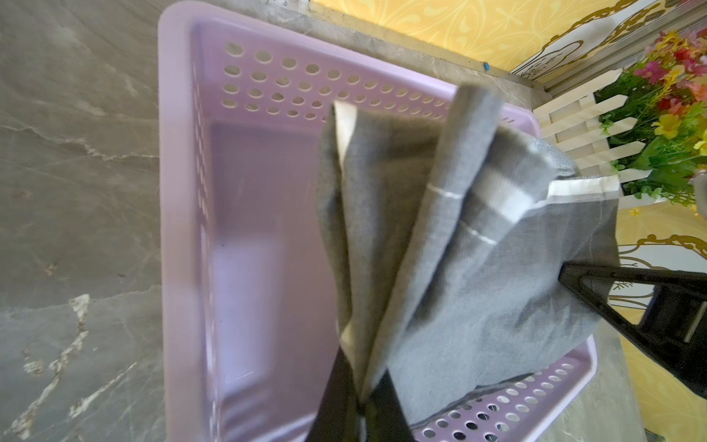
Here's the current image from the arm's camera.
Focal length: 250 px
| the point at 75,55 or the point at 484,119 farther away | The point at 75,55. |
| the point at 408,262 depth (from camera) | 72 millimetres. |
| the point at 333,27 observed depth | 271 millimetres. |
